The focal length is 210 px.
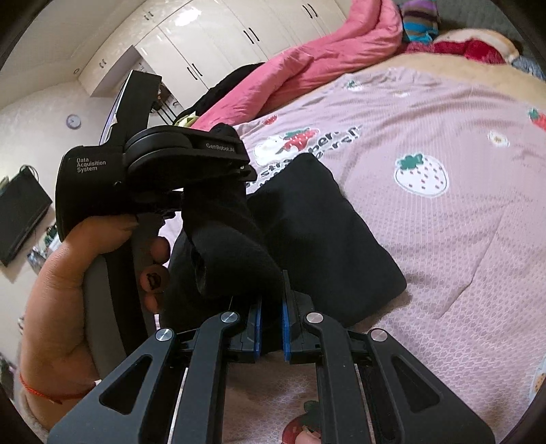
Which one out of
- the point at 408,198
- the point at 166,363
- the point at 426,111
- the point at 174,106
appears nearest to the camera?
the point at 166,363

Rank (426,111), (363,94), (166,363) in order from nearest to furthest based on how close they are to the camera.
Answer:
(166,363) → (426,111) → (363,94)

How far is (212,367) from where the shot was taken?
0.162ft

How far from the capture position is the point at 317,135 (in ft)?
1.18

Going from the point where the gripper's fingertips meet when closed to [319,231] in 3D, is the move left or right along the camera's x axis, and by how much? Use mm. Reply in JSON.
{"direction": "right", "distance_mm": 36}

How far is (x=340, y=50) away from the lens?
0.68 m

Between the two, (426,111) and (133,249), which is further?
(426,111)

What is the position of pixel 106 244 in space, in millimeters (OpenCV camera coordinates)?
(-86, 10, 85)

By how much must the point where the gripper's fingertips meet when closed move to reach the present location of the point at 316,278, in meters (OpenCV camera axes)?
(0.030, 0.000, 0.009)

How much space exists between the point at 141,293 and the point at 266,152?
39.1cm

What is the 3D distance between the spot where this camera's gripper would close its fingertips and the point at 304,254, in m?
0.04

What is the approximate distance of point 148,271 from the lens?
105 mm

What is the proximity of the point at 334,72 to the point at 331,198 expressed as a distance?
0.83 metres

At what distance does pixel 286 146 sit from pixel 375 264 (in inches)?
13.12

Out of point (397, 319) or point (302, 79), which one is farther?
point (302, 79)

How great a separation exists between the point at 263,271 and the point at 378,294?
76 mm

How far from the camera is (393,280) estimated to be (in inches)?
4.43

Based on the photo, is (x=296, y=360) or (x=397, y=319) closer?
(x=296, y=360)

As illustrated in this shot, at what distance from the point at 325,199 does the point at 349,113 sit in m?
0.29

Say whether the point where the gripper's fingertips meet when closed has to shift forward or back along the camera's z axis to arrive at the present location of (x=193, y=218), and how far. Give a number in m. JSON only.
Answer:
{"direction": "back", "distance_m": 0.031}

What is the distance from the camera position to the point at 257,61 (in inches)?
75.56

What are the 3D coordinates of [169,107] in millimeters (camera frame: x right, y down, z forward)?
(-1544, -1771, 2537)

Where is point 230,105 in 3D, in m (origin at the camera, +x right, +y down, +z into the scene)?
(-0.156, -0.457, 0.703)

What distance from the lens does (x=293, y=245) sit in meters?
0.16

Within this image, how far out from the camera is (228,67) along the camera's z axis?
1.93 metres

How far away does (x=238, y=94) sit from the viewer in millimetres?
709
